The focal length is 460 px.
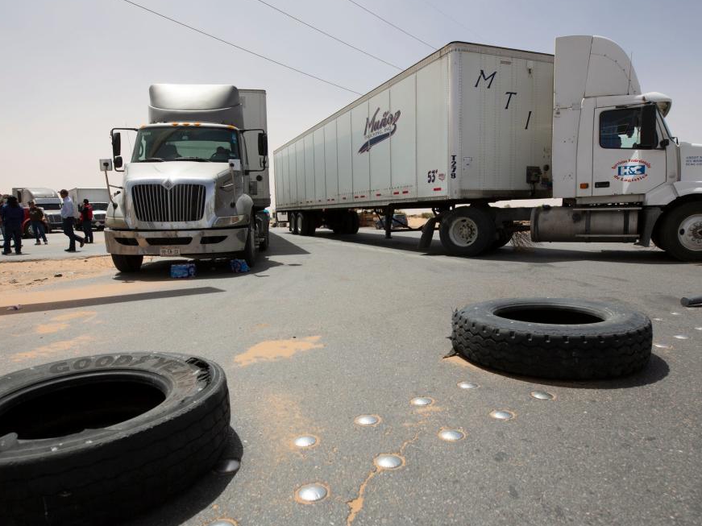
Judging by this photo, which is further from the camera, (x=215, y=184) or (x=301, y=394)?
(x=215, y=184)

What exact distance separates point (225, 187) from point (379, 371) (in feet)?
20.1

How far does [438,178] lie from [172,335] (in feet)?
25.1

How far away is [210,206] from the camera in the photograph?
25.8 ft

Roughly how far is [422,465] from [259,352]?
1.92 metres

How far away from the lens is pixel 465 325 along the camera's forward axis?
3070 mm

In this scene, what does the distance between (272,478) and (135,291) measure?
5.24m

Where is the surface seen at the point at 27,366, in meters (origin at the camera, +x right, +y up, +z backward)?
(-2.35, -0.75, -3.31)

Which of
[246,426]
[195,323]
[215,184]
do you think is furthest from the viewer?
[215,184]

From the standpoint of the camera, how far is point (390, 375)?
288cm

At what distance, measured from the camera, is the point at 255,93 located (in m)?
13.2

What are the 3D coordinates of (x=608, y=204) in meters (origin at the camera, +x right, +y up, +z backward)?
(5.44, 1.23, -9.78)

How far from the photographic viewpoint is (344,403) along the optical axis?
2.48 metres

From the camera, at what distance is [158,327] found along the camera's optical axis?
4278 mm

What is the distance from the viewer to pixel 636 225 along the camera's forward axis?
9315 mm

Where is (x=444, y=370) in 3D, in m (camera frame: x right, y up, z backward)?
(0.60, -0.70, -2.95)

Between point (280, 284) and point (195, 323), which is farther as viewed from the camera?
point (280, 284)

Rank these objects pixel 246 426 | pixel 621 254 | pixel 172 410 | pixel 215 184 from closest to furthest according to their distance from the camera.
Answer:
pixel 172 410 < pixel 246 426 < pixel 215 184 < pixel 621 254

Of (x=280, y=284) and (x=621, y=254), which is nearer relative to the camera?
(x=280, y=284)

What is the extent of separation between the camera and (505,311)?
350 centimetres

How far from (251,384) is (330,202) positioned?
1418cm

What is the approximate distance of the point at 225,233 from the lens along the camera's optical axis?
7978 mm

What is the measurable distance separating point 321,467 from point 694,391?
2149mm
